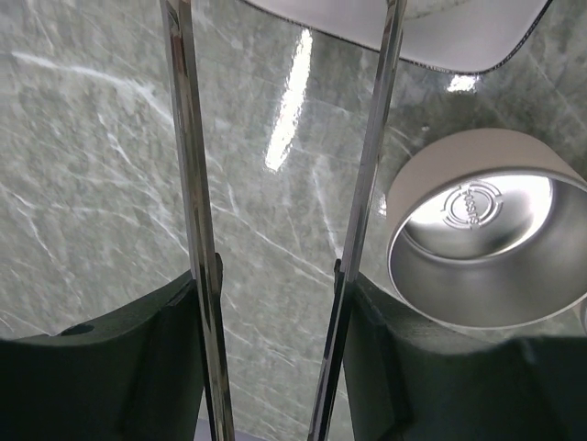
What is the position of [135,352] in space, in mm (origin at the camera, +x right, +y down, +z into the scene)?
(-30, 25, 69)

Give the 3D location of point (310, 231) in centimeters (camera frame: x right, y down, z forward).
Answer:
(1.5, 0.7, 29.2)

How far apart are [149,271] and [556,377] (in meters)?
0.366

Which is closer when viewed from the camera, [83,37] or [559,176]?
[559,176]

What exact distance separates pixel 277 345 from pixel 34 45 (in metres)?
0.335

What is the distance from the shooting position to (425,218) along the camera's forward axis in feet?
0.859

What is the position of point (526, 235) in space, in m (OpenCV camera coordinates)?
(0.166, 0.009, 0.253)

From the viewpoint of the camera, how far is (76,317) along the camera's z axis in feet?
1.415

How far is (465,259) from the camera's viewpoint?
27.2cm

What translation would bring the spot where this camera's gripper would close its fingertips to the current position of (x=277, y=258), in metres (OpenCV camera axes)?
(-0.007, 0.014, 0.167)

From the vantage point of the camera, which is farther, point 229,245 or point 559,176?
point 229,245

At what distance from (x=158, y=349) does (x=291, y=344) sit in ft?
1.062

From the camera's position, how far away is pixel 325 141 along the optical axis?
24.5 centimetres

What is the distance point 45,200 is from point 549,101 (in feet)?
1.305

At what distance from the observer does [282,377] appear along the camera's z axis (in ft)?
1.401

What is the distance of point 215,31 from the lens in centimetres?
21.6

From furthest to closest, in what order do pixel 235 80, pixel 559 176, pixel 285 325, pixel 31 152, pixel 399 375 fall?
pixel 285 325 → pixel 31 152 → pixel 235 80 → pixel 559 176 → pixel 399 375

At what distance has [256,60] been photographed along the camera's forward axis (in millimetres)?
222

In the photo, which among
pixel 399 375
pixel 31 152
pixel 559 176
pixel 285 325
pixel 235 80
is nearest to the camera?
pixel 399 375

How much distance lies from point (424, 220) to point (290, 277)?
12.8cm

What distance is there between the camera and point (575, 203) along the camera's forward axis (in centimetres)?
21.6

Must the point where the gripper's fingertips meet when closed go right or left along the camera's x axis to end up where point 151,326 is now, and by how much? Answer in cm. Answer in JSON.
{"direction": "left", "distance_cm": 2.5}

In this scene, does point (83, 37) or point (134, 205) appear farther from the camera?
point (134, 205)

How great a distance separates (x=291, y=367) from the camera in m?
0.411

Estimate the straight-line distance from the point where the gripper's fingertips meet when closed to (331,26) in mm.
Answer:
121

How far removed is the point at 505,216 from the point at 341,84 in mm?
146

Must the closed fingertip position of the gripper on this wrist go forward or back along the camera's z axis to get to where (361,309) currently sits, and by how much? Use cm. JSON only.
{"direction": "back", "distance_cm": 5.4}
